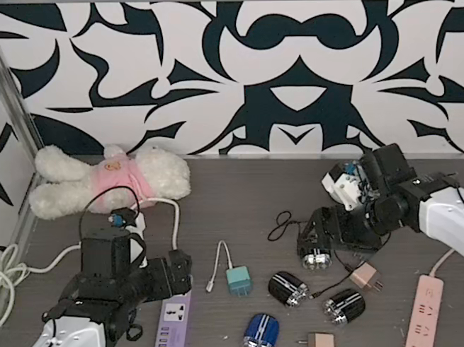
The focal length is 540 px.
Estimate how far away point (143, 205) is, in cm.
108.4
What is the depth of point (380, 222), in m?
0.805
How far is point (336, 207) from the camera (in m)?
0.842
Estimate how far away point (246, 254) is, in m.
1.050
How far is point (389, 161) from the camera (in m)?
0.777
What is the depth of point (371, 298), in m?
0.986
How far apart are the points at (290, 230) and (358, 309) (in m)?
0.198
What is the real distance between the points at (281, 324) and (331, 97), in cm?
49.5
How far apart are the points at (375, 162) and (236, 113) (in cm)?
47.2
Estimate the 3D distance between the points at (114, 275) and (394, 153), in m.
0.427
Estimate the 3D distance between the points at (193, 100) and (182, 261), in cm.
46.8
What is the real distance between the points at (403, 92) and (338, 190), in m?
0.377
